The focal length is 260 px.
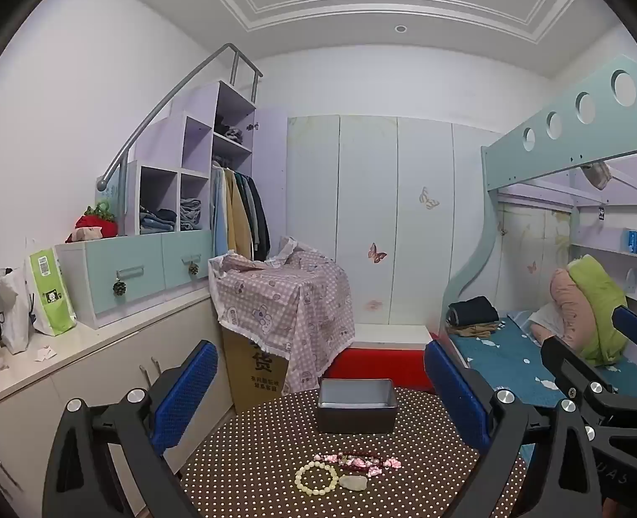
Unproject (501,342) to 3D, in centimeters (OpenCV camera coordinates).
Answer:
(108.8, 48.7, 120.0)

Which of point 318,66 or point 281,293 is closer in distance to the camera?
point 281,293

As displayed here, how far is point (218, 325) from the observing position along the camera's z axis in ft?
3.91

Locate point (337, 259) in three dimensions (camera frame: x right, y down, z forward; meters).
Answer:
(0.132, 0.004, 1.776)

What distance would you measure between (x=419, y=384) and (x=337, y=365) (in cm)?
54.5

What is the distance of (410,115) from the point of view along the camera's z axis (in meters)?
1.56

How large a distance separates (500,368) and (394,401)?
97.5cm

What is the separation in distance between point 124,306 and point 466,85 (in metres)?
2.49

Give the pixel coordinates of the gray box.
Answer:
(356, 406)

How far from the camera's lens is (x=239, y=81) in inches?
69.60

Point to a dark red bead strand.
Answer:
[355, 455]

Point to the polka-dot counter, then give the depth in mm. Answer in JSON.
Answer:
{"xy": [280, 483], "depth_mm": 278}

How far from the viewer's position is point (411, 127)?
156.1 cm

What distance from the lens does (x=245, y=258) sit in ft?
4.29

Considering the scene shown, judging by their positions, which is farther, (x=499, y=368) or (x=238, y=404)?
(x=238, y=404)

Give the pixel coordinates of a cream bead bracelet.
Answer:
(316, 478)

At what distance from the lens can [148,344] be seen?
742 mm

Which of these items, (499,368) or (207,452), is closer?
(207,452)

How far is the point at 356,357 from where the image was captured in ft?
4.77

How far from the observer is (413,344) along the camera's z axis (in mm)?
1428

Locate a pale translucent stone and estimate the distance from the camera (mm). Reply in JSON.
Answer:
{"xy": [353, 482], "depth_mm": 278}

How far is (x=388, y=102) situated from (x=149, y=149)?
5.179 ft
